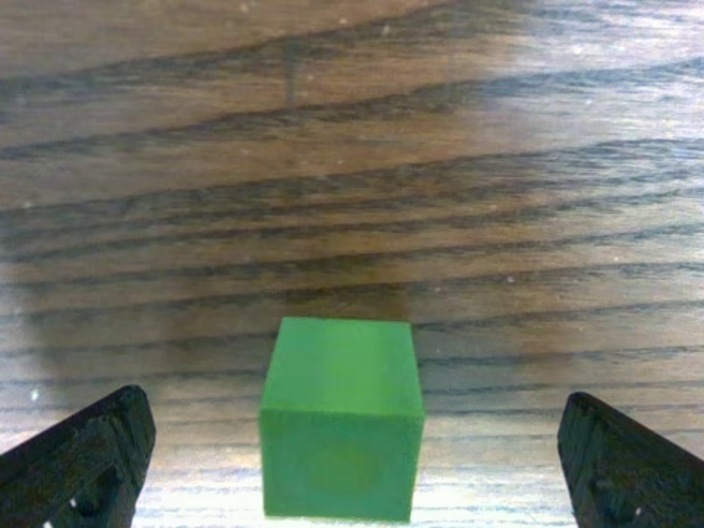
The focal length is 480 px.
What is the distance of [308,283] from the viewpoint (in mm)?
93

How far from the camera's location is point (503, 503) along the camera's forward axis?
11.8cm

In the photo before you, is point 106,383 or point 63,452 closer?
point 63,452

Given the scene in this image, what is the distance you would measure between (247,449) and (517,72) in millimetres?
97

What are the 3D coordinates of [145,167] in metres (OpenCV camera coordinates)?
(-0.036, -0.017, 0.084)

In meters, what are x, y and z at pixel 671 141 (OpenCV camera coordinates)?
(0.054, -0.021, 0.080)

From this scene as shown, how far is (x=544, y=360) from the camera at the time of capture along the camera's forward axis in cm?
9.9

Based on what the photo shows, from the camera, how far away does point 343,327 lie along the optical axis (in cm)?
9.3

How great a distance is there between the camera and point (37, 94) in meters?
0.08

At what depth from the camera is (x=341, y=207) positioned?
0.283 ft

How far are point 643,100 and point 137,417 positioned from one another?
10.8 cm

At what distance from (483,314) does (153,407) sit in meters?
0.07

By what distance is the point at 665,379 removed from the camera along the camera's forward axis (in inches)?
3.96

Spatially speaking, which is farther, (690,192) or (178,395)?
(178,395)

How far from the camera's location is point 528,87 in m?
0.08

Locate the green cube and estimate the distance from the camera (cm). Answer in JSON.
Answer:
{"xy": [336, 418], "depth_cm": 7.3}
